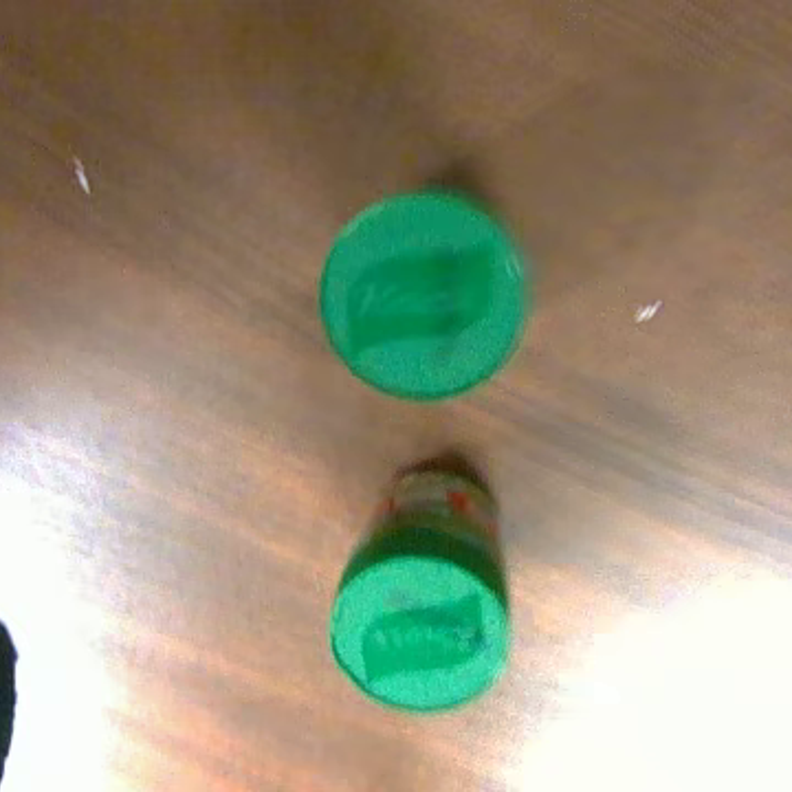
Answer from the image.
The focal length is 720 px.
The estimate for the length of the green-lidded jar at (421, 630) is 9.5 cm.
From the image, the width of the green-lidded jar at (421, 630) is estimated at 5.8 cm.
